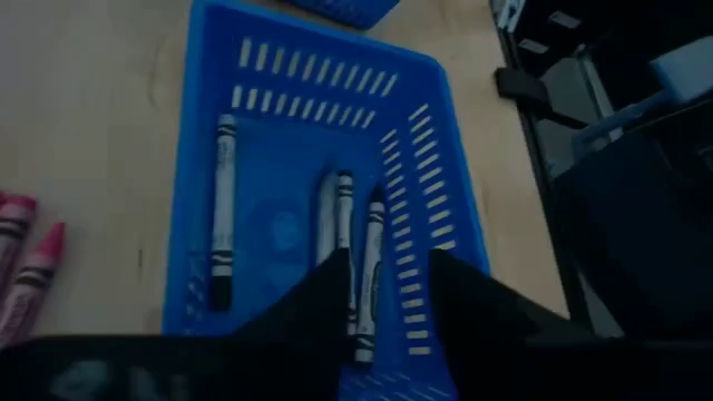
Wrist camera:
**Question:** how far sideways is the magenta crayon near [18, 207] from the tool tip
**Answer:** 13.4 centimetres left

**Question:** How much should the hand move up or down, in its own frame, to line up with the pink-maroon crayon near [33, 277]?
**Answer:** 1.2 centimetres down

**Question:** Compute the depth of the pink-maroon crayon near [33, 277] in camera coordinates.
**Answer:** 12.5 centimetres

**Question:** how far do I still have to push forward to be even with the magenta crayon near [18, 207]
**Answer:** 2.5 centimetres

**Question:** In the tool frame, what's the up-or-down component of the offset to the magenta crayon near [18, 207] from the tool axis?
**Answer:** 1.0 centimetres up

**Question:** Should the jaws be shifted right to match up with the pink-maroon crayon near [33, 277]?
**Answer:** no

